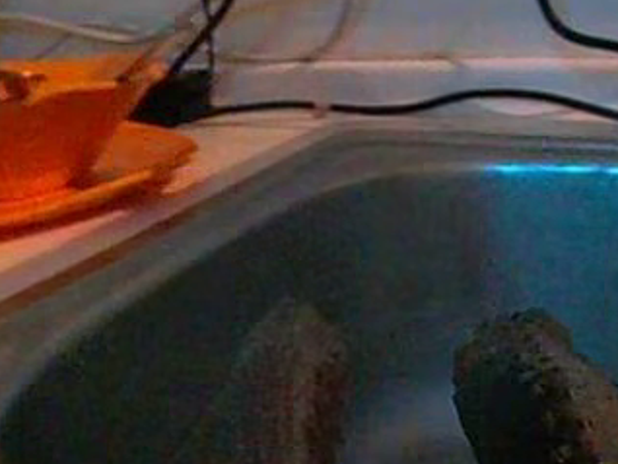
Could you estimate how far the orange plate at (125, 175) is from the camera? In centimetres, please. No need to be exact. 39 cm
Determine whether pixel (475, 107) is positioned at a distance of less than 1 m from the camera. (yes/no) Yes
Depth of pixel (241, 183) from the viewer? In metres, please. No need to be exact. 0.42 m
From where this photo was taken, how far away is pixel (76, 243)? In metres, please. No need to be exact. 0.36 m
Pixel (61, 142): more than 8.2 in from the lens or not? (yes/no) Yes
